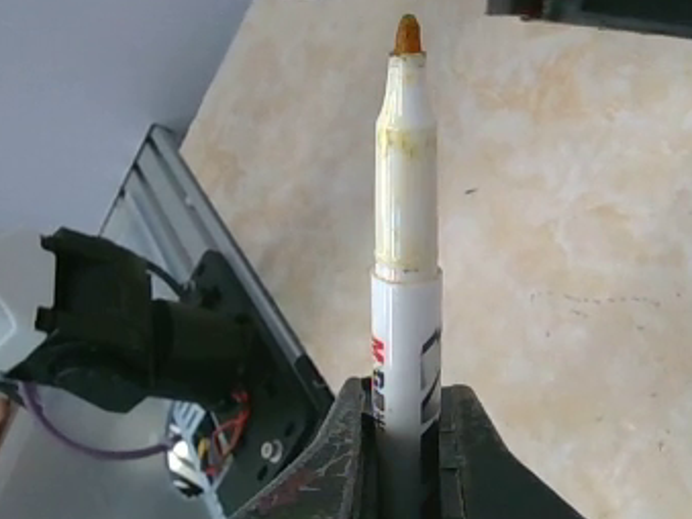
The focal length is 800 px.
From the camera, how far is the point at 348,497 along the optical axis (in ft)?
0.30

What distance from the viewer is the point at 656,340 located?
12.33 inches

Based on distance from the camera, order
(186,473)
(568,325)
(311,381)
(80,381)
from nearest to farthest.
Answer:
(568,325), (80,381), (311,381), (186,473)

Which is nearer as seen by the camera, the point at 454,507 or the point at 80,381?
the point at 454,507

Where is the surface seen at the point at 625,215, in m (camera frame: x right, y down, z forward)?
(0.122, -0.019, 0.340)

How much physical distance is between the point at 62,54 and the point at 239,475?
40.9 centimetres

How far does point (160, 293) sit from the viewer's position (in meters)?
0.68

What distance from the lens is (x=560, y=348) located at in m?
0.35

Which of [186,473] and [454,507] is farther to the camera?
[186,473]

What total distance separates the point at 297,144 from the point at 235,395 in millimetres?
179

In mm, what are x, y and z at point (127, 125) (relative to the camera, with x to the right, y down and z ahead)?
(-200, -123, 773)

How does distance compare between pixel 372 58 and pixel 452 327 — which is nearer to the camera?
pixel 452 327

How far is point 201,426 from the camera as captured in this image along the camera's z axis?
55.1cm

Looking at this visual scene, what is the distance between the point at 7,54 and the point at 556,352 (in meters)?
0.55

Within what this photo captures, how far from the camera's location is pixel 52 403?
801 mm

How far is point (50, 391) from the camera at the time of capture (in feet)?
2.64

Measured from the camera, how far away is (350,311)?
0.48m

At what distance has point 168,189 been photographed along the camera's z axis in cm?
72.0

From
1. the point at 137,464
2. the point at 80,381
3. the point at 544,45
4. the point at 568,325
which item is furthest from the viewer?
the point at 137,464

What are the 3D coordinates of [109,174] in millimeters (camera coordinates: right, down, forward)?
(-222, -80, 794)

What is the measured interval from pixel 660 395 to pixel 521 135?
155mm

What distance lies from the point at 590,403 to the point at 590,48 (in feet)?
0.56

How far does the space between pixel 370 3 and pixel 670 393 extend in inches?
13.59
